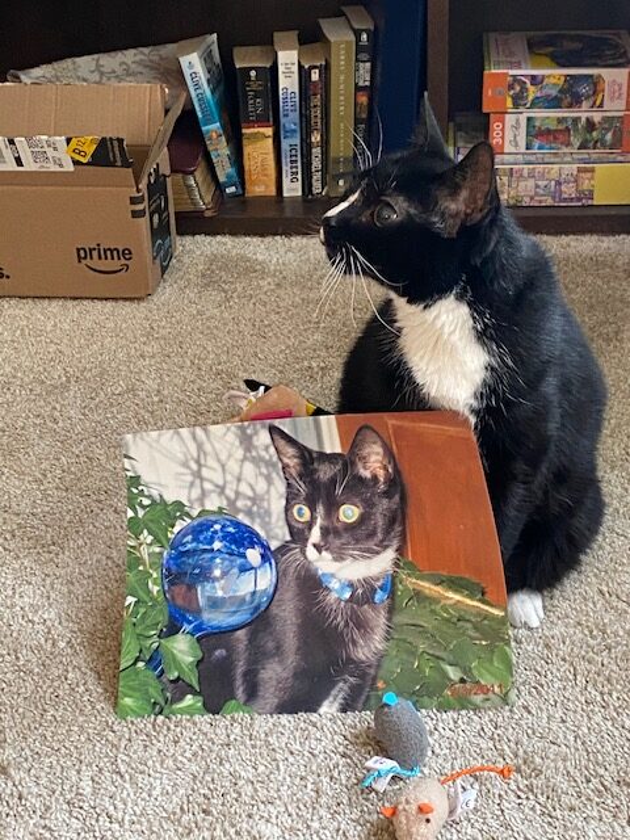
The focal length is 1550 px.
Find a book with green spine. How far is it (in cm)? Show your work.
Position in the image: (340, 103)
Edges: (339, 17), (340, 194)
Apparent size = √((340 - 339)² + (194 - 17)²) = 177 px
Actual size ≈ 19.5 cm
Distance = focal length × actual size / apparent size = 1550 × 19.5 / 177 = 170.8 cm
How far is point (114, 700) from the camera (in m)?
1.104
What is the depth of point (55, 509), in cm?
128.5
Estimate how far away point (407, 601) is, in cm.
111.6
